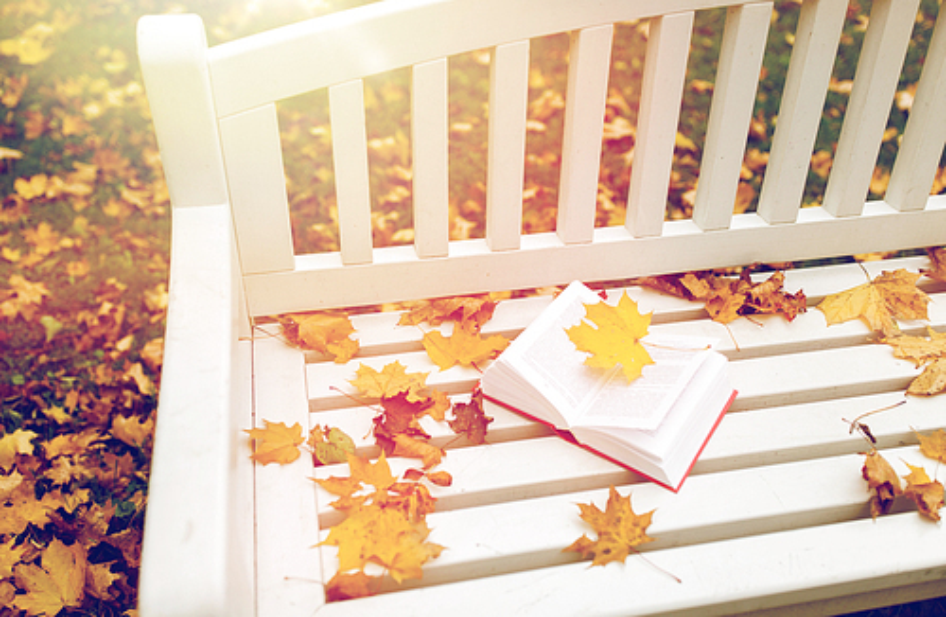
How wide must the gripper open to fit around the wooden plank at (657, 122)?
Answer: The real-world width of the wooden plank at (657, 122) is close to 1.8in.
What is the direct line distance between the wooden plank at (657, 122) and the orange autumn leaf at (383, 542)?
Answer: The vector from the wooden plank at (657, 122) to the orange autumn leaf at (383, 542) has a length of 22.4in.
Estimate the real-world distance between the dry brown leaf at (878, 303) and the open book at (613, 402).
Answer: The real-world distance between the dry brown leaf at (878, 303) and the open book at (613, 402) is approximately 15.5in.
